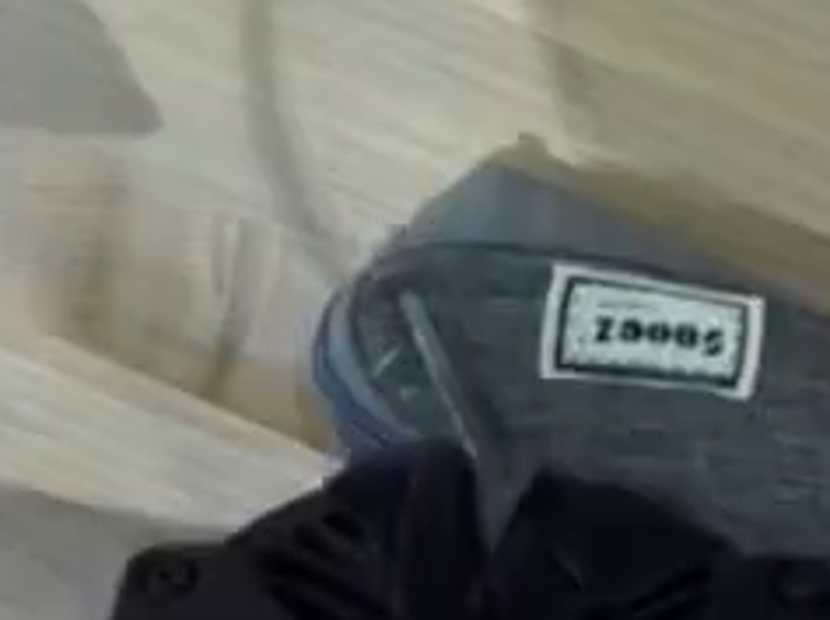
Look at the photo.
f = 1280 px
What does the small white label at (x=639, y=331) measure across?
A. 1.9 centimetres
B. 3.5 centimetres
A
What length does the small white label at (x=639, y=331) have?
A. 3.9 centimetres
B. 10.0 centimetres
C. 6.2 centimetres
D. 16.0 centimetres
A
